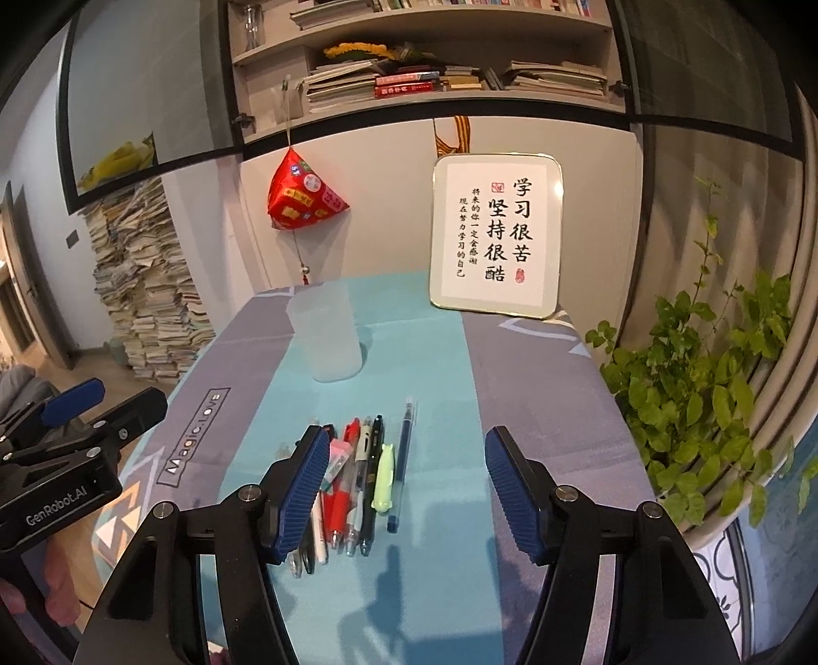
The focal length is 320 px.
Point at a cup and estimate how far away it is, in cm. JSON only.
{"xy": [325, 338], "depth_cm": 33.3}
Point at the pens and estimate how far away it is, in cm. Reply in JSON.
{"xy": [347, 480], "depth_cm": 24.7}
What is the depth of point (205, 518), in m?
0.061
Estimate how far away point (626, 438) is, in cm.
24.0
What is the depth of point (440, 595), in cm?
16.6
